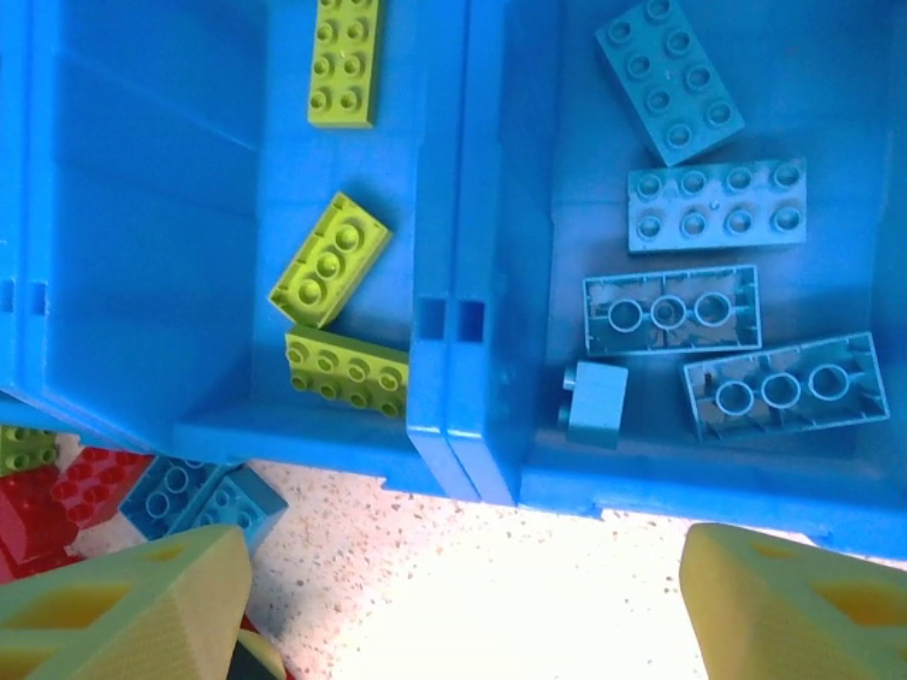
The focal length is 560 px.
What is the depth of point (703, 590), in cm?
8.6
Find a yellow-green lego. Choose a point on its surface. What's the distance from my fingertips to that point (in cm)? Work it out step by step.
Where the fingertips would meet: pixel (463, 551), depth ≈ 9.3 cm
Yellow-green lego: pixel (347, 240), depth ≈ 26.8 cm
Forward = object depth - fingertip depth = 26.8 - 9.3 = 17.5 cm
Right of the fingertips ≈ -5.3 cm
Down from the fingertips ≈ -8.6 cm
Total distance = √(forward² + right² + down²) = √(17.5² + (-5.3)² + (-8.6)²) = 20.2 cm
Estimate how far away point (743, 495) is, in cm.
18.4
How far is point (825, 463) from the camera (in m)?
0.212
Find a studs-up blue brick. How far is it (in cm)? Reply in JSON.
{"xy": [675, 91], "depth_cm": 21.8}
